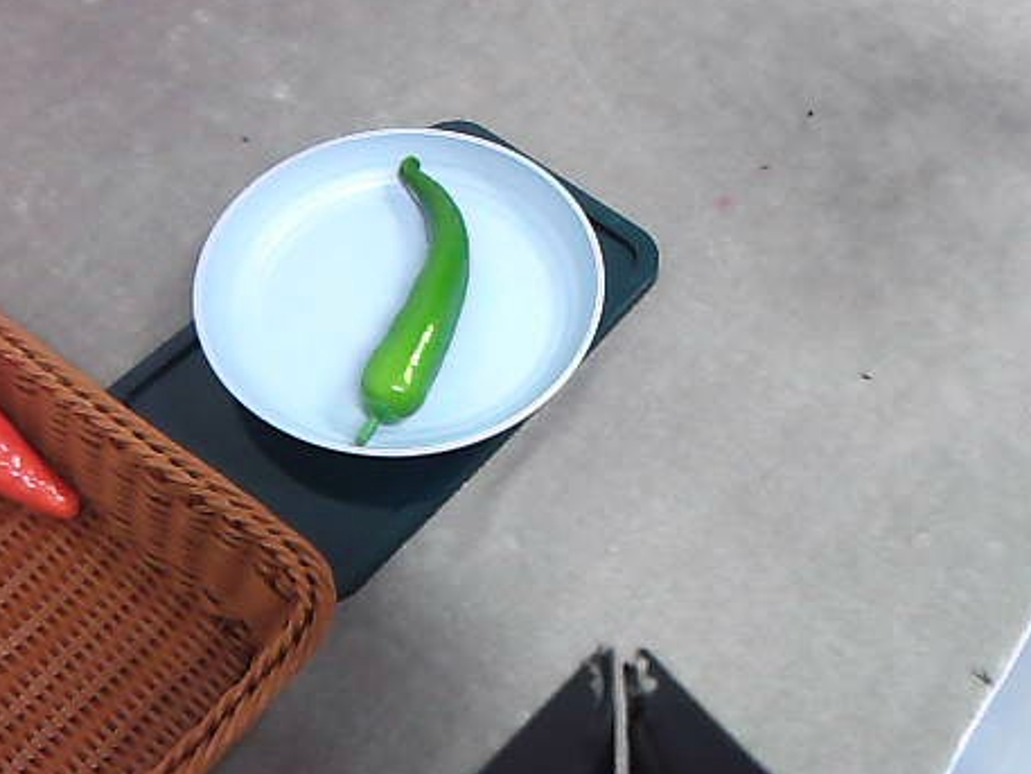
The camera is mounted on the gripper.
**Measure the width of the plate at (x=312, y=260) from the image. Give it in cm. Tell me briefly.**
About 20.0 cm across.

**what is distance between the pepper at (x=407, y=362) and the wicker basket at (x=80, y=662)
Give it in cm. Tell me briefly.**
~19.1 cm

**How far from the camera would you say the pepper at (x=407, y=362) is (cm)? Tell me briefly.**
It's about 49.0 cm away.

